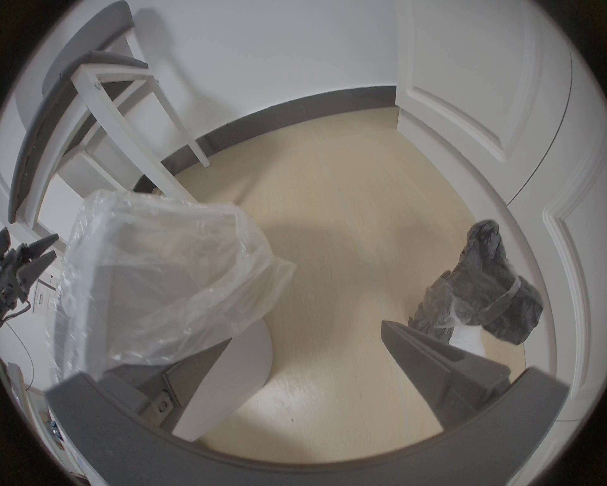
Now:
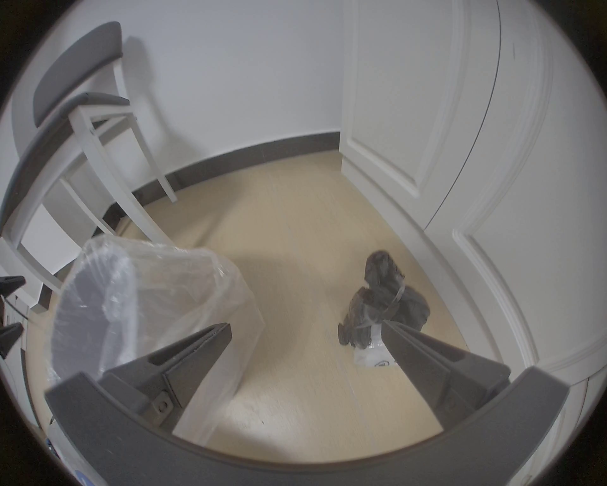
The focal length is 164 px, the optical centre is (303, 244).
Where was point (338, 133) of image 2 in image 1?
[393, 87]
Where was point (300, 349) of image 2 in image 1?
[349, 342]
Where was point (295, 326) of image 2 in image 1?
[345, 311]
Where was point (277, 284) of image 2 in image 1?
[325, 257]
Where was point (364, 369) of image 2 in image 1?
hidden
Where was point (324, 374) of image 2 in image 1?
[374, 374]
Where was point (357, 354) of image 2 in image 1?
hidden
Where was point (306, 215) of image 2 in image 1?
[360, 176]
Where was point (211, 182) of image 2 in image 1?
[247, 144]
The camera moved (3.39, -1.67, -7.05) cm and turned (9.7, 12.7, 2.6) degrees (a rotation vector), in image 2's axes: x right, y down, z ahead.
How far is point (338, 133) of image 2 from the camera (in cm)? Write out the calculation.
In image 1: (393, 87)
Lens distortion: too large to triangulate
Depth by eye ≈ 67.0 cm
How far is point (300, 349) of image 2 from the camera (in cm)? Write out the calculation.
In image 1: (349, 342)
Lens distortion: too large to triangulate
Depth by eye ≈ 26.5 cm
